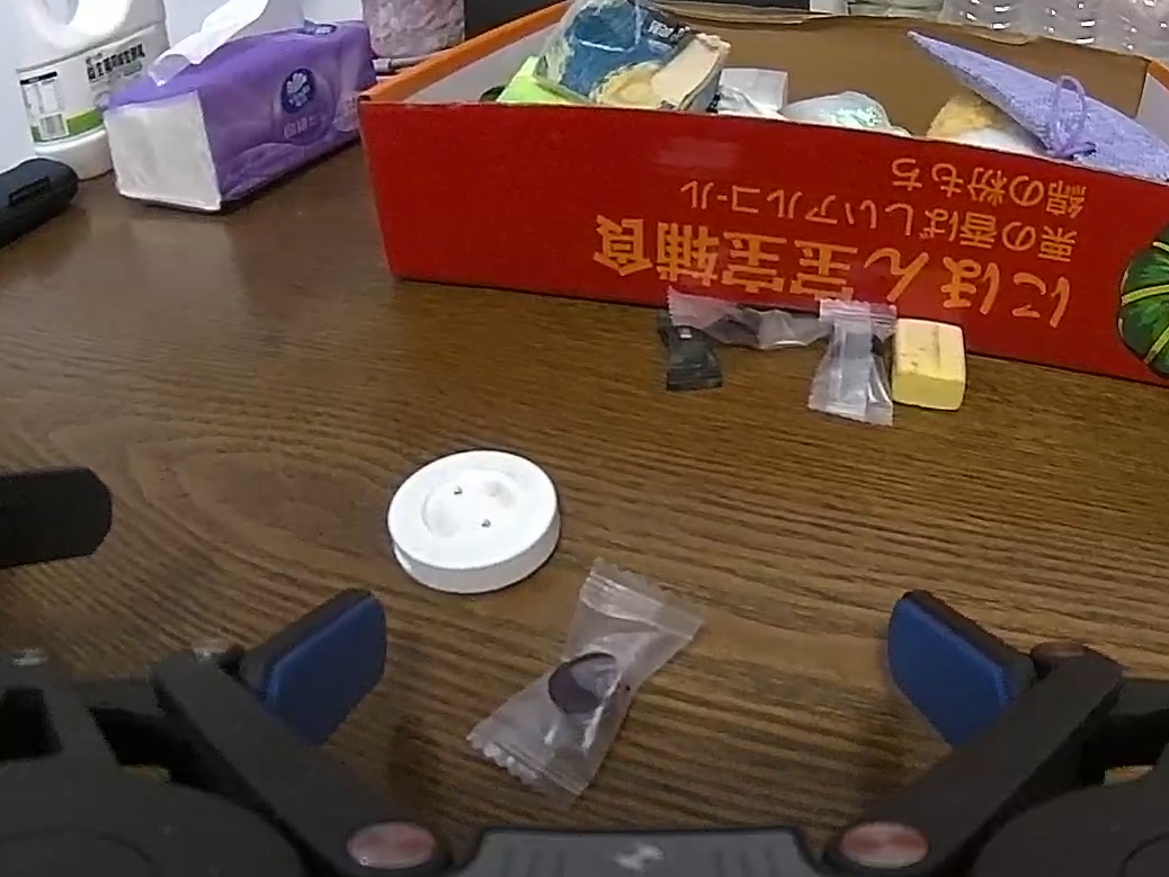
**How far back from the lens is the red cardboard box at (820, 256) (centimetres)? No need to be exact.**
Roughly 25 centimetres.

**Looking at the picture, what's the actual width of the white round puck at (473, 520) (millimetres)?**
Roughly 42 millimetres.

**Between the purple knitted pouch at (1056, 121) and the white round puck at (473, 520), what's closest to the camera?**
The white round puck, I think.

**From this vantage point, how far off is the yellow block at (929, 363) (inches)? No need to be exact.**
Maybe 9 inches.

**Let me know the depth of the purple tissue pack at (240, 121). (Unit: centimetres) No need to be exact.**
About 37 centimetres.

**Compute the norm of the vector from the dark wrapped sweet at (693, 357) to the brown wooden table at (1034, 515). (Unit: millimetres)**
Just about 108 millimetres.

